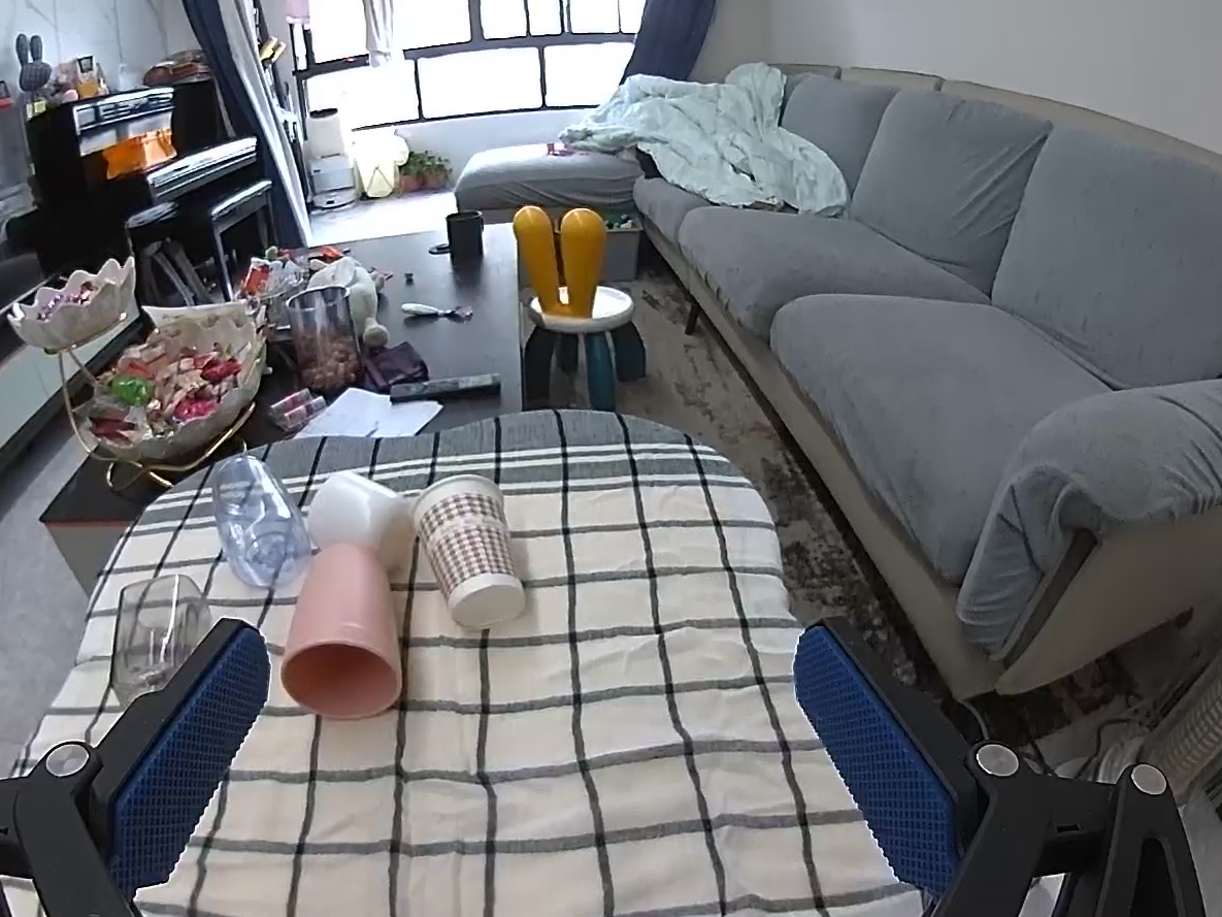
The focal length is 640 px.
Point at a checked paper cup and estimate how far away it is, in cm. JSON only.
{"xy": [461, 526], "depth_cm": 41.5}
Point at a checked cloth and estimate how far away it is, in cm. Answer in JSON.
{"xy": [599, 848], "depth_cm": 27.9}
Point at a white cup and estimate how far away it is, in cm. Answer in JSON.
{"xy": [353, 508], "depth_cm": 44.2}
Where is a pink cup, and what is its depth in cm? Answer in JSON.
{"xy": [341, 666], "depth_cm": 36.7}
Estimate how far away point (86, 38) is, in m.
1.899
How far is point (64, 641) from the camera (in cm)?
97.3
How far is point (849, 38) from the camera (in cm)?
194.8
